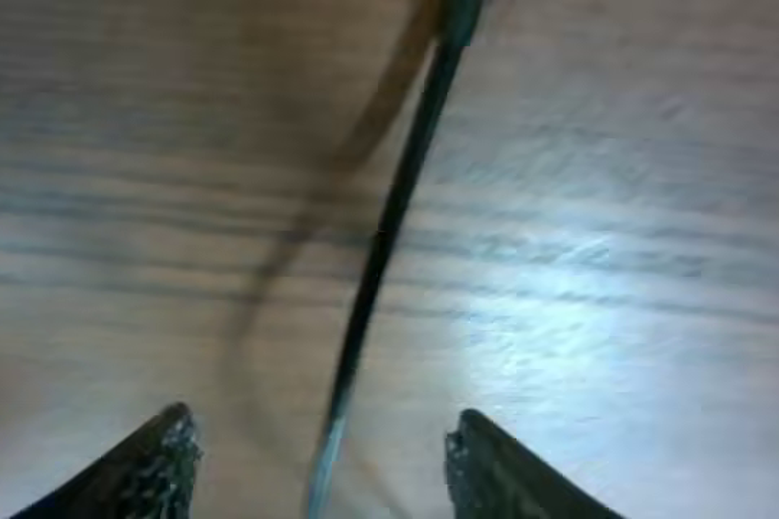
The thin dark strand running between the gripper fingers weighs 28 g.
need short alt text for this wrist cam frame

Dark cable-like strand between two gripper fingertips

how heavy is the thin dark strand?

28 g

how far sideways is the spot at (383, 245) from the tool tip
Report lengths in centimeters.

right by 1.2

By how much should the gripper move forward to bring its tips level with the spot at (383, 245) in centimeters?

2.4

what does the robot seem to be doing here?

Lining up to grasp a thin dark cable-like strand

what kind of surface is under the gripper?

It's a shiny wood-grain surface with a bright glare patch.

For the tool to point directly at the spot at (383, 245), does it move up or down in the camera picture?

up

